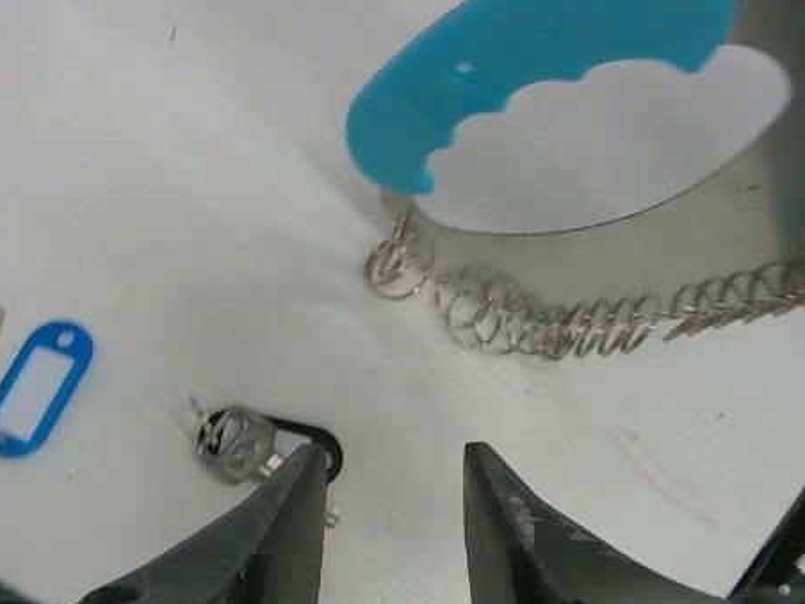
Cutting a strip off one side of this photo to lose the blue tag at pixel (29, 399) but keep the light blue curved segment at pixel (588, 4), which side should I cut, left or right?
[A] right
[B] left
B
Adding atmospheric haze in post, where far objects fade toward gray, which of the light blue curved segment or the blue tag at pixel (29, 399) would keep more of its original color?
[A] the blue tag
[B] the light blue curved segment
B
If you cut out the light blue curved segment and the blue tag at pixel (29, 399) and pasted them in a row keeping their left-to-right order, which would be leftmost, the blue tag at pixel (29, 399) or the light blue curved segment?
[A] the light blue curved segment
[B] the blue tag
B
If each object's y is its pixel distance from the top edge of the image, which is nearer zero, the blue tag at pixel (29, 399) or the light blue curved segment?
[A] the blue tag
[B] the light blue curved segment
B
